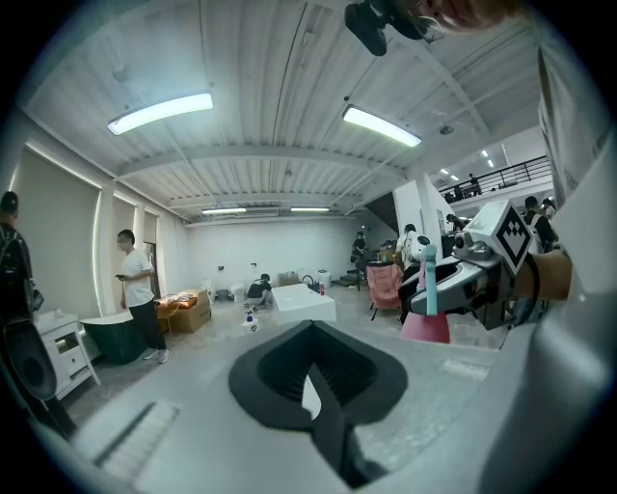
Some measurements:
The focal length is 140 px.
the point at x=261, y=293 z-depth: 10.6 feet
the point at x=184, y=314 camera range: 6.2 feet
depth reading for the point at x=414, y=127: 4.9 feet
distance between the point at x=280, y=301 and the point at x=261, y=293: 4.4 feet
